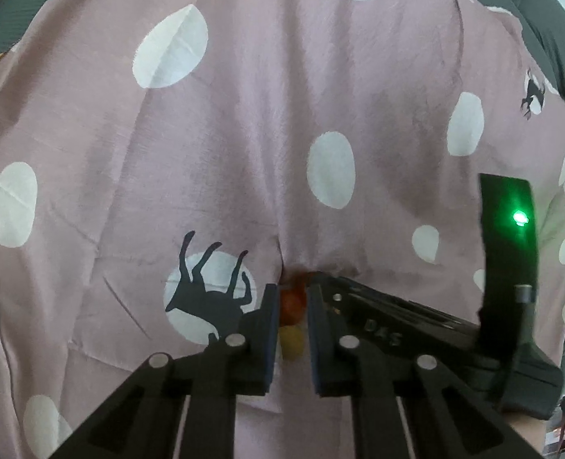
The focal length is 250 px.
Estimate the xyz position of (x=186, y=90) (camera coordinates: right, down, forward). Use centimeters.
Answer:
(-6.8, -9.6, 14.7)

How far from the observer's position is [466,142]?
8.23 inches

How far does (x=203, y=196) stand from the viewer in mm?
170

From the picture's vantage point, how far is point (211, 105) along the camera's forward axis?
0.513 ft

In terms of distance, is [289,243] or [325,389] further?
[289,243]

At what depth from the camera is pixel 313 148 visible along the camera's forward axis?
0.20 m

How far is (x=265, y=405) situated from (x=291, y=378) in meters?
0.04

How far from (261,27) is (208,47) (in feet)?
0.13

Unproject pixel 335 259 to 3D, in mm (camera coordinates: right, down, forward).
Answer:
(45, 26, 212)

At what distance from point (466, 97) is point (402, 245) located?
0.610 feet

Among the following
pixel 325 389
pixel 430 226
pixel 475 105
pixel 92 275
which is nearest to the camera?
pixel 325 389

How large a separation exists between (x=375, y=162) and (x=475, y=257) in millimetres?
302

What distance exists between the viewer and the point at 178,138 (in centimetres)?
15.6

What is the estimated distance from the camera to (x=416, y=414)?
5.2cm

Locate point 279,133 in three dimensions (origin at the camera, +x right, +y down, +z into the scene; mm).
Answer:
(-3, -66, 167)

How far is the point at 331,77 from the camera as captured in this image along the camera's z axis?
17.8 centimetres

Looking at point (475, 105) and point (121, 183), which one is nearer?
point (121, 183)

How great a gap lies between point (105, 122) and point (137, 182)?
0.06 meters

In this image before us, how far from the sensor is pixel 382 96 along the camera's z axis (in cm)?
19.3

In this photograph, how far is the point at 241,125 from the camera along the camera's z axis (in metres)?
0.17

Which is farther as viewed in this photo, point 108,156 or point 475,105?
point 475,105

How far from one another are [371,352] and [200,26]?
212 millimetres

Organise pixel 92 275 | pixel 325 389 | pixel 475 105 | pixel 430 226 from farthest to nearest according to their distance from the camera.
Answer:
pixel 430 226, pixel 475 105, pixel 92 275, pixel 325 389
